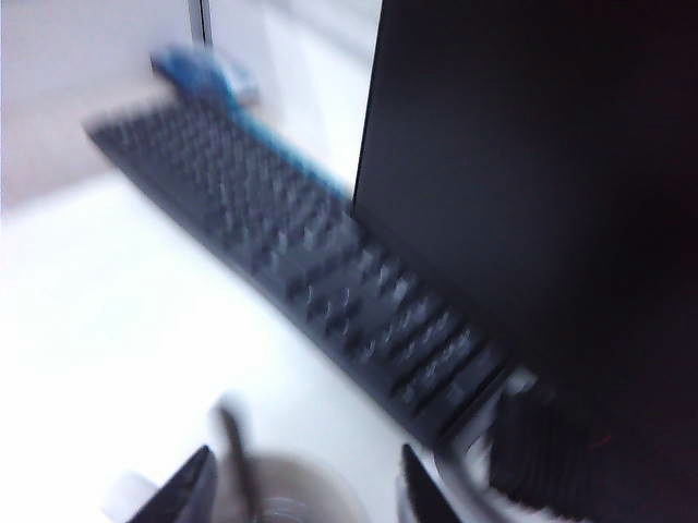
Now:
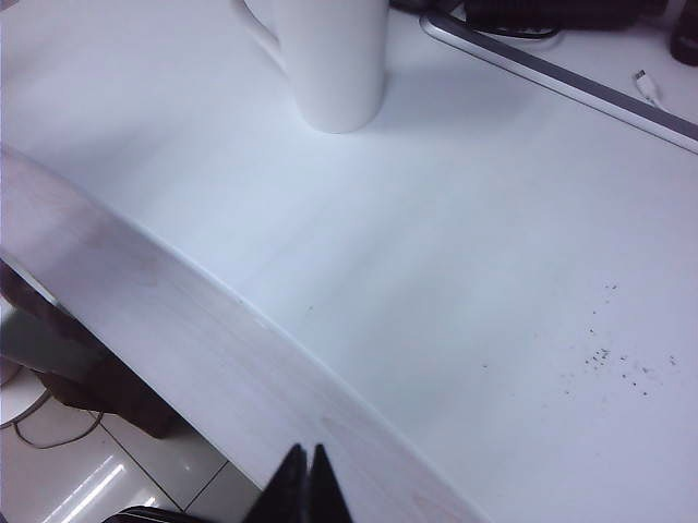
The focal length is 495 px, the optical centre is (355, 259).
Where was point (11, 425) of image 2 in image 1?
out of view
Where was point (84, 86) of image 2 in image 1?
out of view
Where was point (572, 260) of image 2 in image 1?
out of view
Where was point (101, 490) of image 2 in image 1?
out of view
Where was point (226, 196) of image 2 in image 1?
out of view
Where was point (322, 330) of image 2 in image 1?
out of view
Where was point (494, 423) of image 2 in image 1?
out of view
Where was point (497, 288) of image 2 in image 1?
out of view
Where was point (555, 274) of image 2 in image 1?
out of view
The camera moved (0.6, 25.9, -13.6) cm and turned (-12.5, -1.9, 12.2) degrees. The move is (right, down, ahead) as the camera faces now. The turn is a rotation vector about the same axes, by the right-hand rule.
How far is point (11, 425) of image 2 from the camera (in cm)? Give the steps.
Match in image 1: out of view, so can't triangulate
Depth by eye ≈ 93.0 cm
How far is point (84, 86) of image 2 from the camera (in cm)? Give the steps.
Match in image 1: out of view, so can't triangulate
Depth by eye ≈ 44.4 cm
